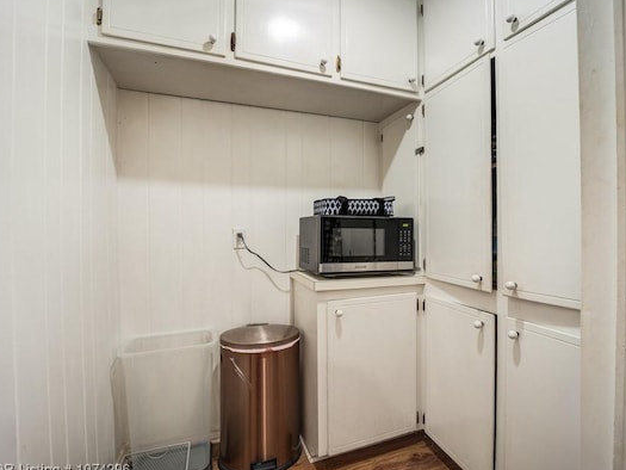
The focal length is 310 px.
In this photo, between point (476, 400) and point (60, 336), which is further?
point (476, 400)

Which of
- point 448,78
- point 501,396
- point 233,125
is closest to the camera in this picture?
point 501,396

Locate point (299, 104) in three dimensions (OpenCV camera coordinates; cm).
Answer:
(-7, -74, 172)

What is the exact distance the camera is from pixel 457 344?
4.42 ft

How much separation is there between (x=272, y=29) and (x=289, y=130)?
55 cm

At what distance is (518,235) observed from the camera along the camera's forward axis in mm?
1068

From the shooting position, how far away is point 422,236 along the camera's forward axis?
1.59m

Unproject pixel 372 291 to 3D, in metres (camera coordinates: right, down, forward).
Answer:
(0.29, 0.27, 1.47)

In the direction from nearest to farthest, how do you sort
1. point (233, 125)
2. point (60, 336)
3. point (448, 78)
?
point (60, 336)
point (448, 78)
point (233, 125)

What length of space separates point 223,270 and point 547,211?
1.48 metres

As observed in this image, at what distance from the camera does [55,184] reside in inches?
34.1

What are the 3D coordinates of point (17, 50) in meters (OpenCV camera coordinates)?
(-0.63, -0.40, 0.68)

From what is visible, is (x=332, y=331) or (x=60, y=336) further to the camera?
(x=332, y=331)

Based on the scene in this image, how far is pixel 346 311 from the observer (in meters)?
1.42

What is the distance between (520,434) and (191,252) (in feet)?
5.36

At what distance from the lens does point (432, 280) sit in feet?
5.01

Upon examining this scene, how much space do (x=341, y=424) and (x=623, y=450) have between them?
1235 mm

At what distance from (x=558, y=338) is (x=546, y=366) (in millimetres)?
114

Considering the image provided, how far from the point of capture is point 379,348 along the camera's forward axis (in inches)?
58.4

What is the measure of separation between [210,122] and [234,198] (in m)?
0.43

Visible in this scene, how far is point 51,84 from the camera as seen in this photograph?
844 millimetres

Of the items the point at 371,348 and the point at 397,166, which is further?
the point at 397,166

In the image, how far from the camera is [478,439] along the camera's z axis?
1.24 metres
